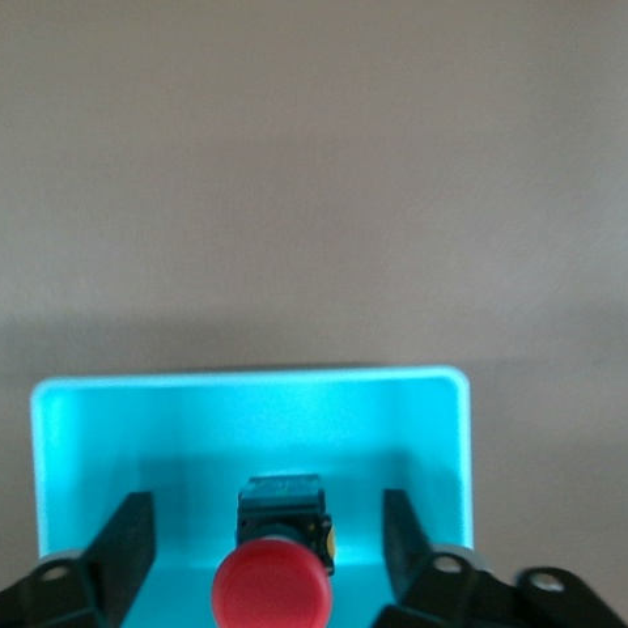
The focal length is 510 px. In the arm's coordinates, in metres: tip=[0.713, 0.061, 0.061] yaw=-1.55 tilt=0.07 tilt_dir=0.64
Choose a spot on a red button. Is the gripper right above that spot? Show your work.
Red button: at (272, 586)
Going straight down, the gripper lands at: (285, 450)
Error right in the image ≈ 0.002 m
Error up in the image ≈ -0.018 m
Image right, in the arm's axes = (cos(yaw), sin(yaw)) = (cos(-1.55), sin(-1.55)) = (0.021, -1.000)
Image up, in the arm's axes = (-sin(yaw), cos(yaw)) = (1.000, 0.021)
Move = error right · image right + error up · image up = 0.002 · (0.021, -1.000) + (-0.018) · (1.000, 0.021) = (-0.018, -0.002) m
New position = tip + move = (0.713, 0.061) + (-0.018, -0.002) = (0.695, 0.059) m
Distance to move = √((-0.018)² + (-0.002)²) = 0.018 m
Lined up (within 0.02 m)? 0.018 < 0.02, so yes
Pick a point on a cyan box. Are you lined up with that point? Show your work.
Cyan box: at (251, 432)
Going straight down, the gripper lands at: (285, 450)
Error right in the image ≈ -0.016 m
Error up in the image ≈ 0.008 m
Image right, in the arm's axes = (cos(yaw), sin(yaw)) = (cos(-1.55), sin(-1.55)) = (0.021, -1.000)
Image up, in the arm's axes = (-sin(yaw), cos(yaw)) = (1.000, 0.021)
Move = error right · image right + error up · image up = -0.016 · (0.021, -1.000) + 0.008 · (1.000, 0.021) = (0.008, 0.016) m
New position = tip + move = (0.713, 0.061) + (0.008, 0.016) = (0.721, 0.077) m
Distance to move = √(0.008² + 0.016²) = 0.018 m
Lined up (within 0.02 m)? 0.018 < 0.02, so yes
